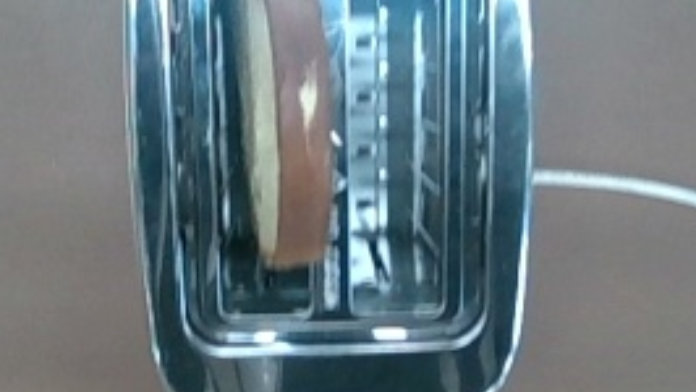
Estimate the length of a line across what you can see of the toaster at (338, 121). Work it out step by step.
Actual size ~ 15.5 cm
Edges: (125, 126), (531, 118)
Apparent size = sqrt((531 - 125)**2 + (126 - 118)**2) = 406 px
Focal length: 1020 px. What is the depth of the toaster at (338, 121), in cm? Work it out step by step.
Distance from the camera = focal length * actual size / apparent size = 1020 * 15.5 / 406 = 38.9 cm
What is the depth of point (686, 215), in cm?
56.9
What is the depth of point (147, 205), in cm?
39.6
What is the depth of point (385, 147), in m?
0.397
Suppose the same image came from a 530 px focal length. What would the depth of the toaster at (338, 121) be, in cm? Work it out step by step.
Distance from the camera = focal length * actual size / apparent size = 530 * 15.5 / 406 = 20.2 cm
